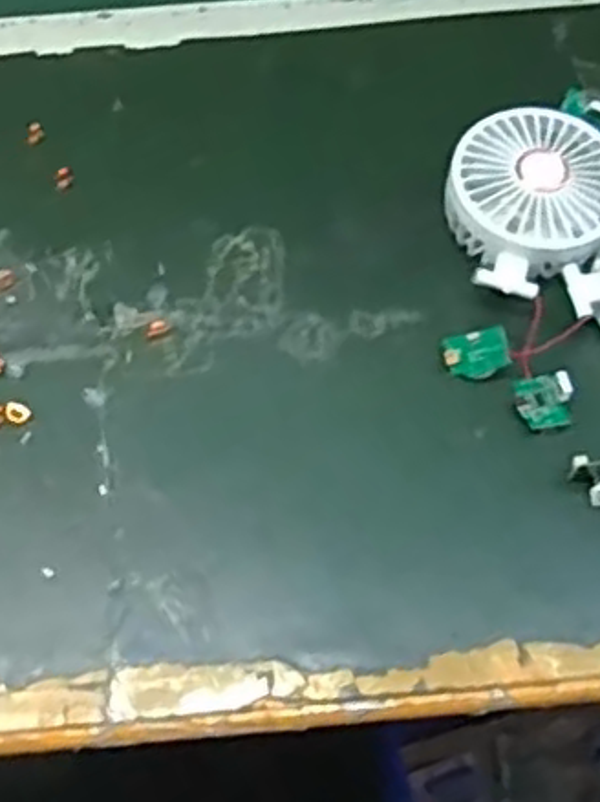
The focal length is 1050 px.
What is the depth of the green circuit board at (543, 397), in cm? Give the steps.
Edges: (544, 374), (543, 431)
Real size ≈ 2.9 cm
Size in the image = sqrt((544 - 543)^2 + (431 - 374)^2) = 57 px
Distance from the camera = focal length * real size / size in the image = 1050 * 2.9 / 57 = 53.4 cm
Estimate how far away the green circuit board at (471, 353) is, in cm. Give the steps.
Edges: (443, 363), (509, 347)
Real size ≈ 3.5 cm
Size in the image = sqrt((509 - 443)^2 + (363 - 347)^2) = 68 px
Distance from the camera = focal length * real size / size in the image = 1050 * 3.5 / 68 = 54.0 cm
